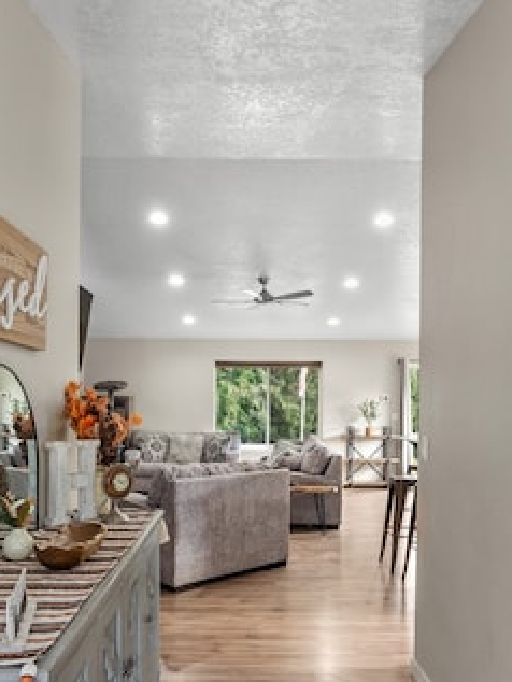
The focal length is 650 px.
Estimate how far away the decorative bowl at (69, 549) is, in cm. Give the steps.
Endpoints: (40, 564), (104, 526)
True span ≈ 23.6 cm
Span in the image = √((104 - 40)² + (564 - 526)²) = 74 px
Distance from the camera = focal length · true span / span in the image = 650 · 23.6 / 74 = 207.3 cm
